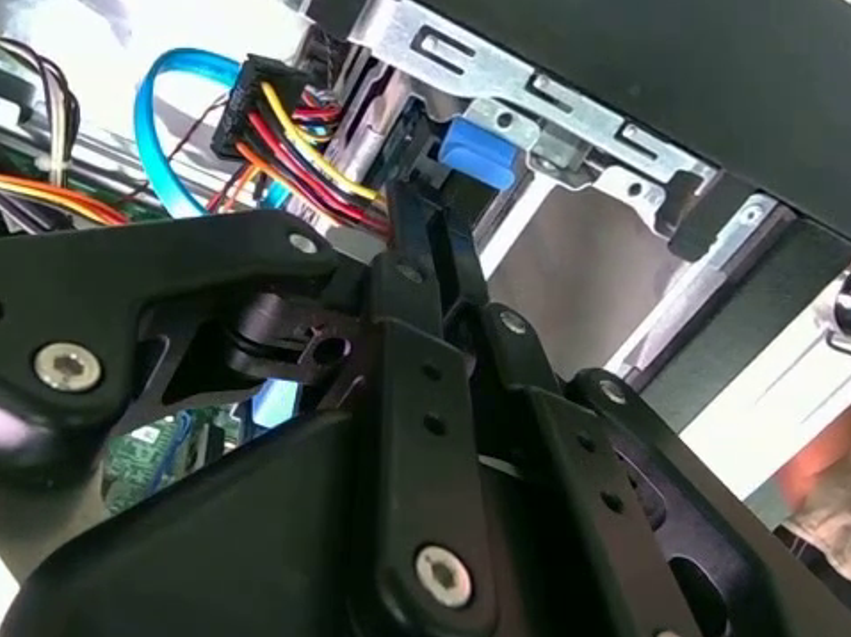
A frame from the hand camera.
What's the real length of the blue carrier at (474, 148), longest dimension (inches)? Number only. 0.7
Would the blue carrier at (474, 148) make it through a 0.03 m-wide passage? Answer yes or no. yes
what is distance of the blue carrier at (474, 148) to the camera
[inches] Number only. 5.9
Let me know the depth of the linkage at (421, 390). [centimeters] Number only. 8.9
